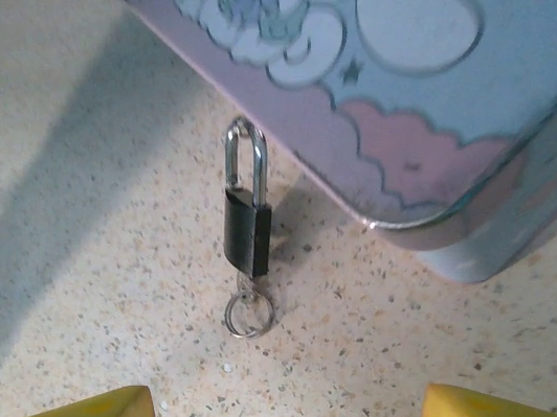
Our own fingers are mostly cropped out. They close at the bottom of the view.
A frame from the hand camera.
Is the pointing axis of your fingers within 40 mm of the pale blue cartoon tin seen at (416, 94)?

No.

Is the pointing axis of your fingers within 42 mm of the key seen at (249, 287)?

Yes.

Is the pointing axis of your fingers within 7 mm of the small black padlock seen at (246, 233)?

No.

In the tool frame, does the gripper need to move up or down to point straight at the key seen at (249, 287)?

Down.

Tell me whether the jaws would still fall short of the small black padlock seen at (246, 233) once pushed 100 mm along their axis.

No.

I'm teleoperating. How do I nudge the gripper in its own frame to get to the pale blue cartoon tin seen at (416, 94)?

Right: 25 mm, up: 65 mm, forward: 18 mm.

